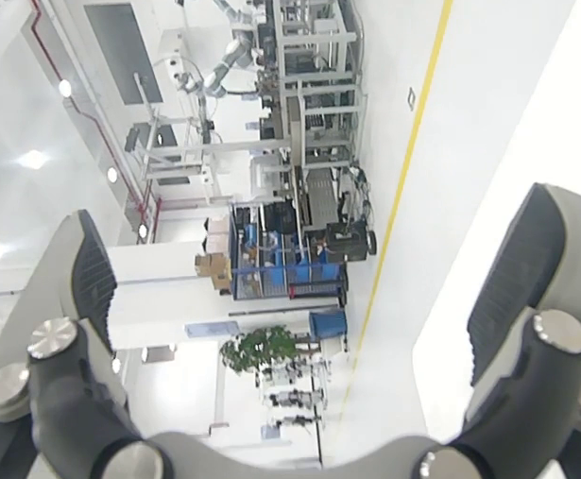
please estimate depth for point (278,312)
Approx. 6.135 meters.
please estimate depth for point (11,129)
Approx. 5.619 meters.
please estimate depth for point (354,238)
Approx. 4.260 meters.
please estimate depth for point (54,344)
Approx. 0.090 meters.
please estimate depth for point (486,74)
Approx. 1.744 meters.
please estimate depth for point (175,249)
Approx. 6.535 meters.
